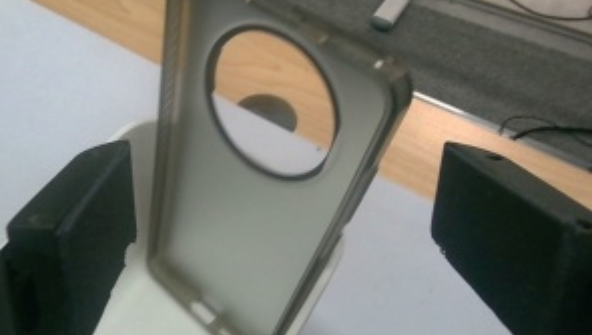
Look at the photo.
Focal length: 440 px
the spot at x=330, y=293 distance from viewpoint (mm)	239
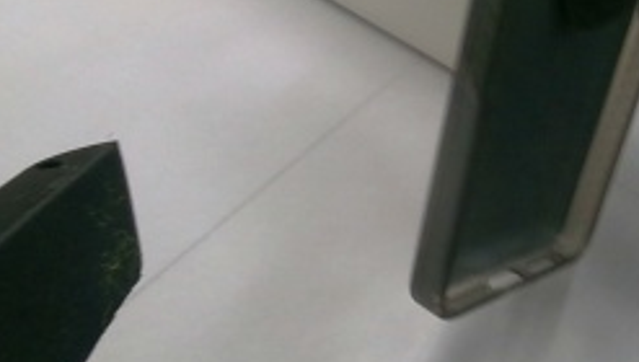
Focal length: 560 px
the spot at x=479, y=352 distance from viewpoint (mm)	206
